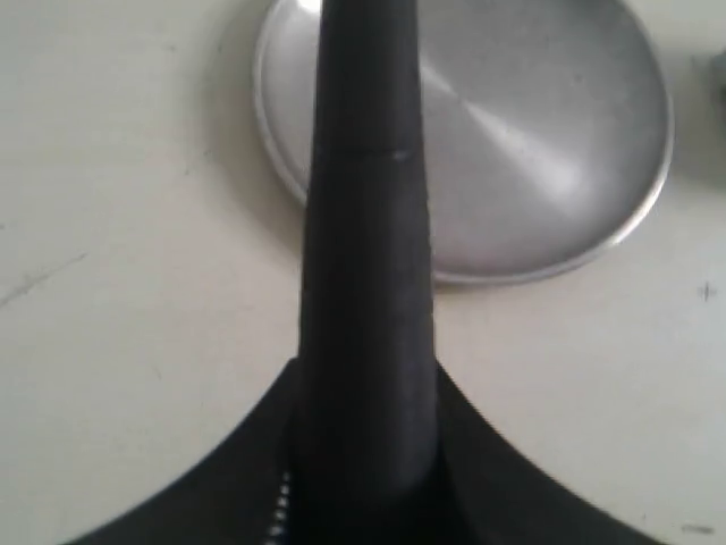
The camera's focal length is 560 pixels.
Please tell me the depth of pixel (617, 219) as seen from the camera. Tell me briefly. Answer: The distance between the lens and pixel (617, 219) is 0.262 m.
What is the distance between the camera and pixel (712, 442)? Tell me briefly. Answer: Pixel (712, 442) lies at roughly 0.249 m from the camera.
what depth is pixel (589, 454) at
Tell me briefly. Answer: From the lens, pixel (589, 454) is about 0.242 m away.
